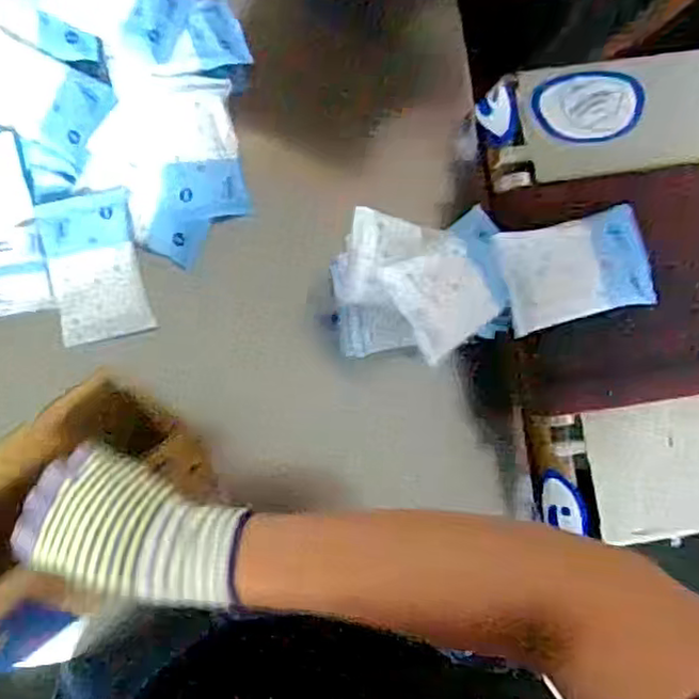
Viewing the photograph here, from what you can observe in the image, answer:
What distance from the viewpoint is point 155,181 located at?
63.2 cm

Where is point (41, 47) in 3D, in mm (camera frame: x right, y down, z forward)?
(-294, -289, 611)

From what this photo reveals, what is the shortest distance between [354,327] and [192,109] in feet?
0.864

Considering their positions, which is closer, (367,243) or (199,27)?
(367,243)

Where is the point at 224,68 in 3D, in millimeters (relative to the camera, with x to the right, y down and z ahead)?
(-125, -272, 658)

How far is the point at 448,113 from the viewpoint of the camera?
849 mm

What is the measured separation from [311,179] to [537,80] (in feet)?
1.112

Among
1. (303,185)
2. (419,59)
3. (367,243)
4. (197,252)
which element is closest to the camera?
(367,243)

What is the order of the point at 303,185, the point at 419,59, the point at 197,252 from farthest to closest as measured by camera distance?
the point at 303,185, the point at 419,59, the point at 197,252

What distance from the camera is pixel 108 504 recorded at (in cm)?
42.6

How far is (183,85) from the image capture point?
645 millimetres

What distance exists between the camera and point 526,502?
2.404 feet

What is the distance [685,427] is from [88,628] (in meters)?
0.577

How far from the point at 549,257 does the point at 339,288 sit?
177 millimetres

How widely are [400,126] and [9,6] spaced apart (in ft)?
1.537

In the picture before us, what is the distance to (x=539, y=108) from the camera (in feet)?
2.207

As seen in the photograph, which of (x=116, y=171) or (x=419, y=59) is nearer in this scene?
(x=116, y=171)

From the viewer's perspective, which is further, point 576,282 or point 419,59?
point 419,59

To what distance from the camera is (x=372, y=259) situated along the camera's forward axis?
58.3cm

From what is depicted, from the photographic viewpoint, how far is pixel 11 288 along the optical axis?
23.31 inches

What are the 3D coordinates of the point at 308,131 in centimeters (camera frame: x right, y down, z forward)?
(-6.2, -28.6, 91.4)

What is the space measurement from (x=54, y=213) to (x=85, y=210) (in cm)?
3.5

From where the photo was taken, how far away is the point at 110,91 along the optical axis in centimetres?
62.6
